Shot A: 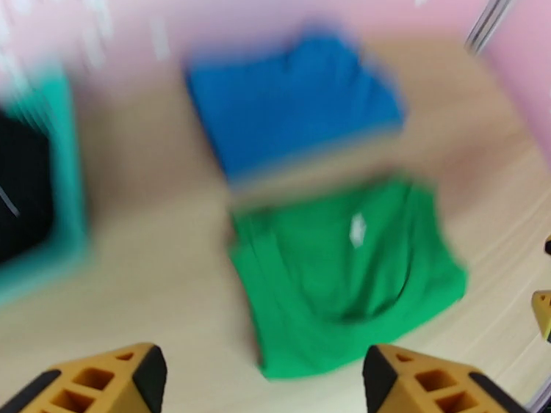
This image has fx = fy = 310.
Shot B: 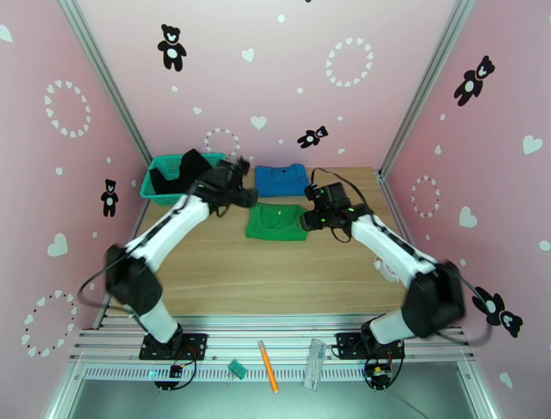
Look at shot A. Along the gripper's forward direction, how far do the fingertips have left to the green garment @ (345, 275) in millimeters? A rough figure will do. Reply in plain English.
The remaining forward travel before the fingers are even with the green garment @ (345, 275) is 181mm.
